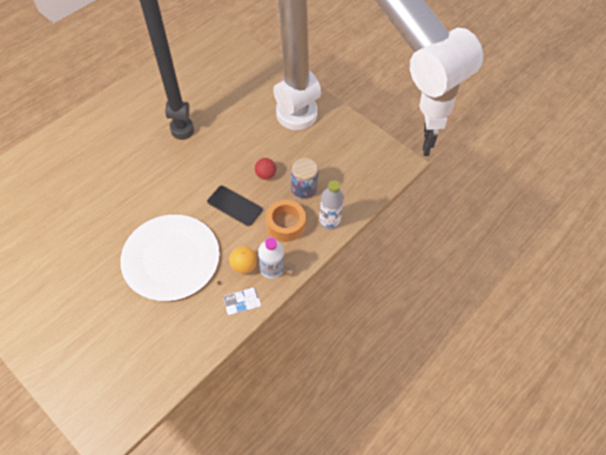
pixel [267, 374] or the plate at [169, 258] nearer to camera The plate at [169, 258].
For the log: distance between the phone at [235, 206] and the plate at [169, 258]? In meters, please. 0.23 meters.
I want to know how far pixel [295, 29] is from the card at [241, 301]. In meters, please. 0.72 meters.
how far away is the phone at [235, 206] from the camera in this shot
In meters, please. 1.59 meters.
Need depth of the card at [241, 301] from the camera. In meters, please. 1.45 meters.
Estimate how far pixel [156, 263] lies from pixel [217, 353] in the physical scene. In meters, please. 0.30 meters.
Give me the depth of pixel [150, 246]. In meters, please. 1.52 meters.
farther from camera: pixel [344, 255] or pixel [263, 265]? Pixel [344, 255].
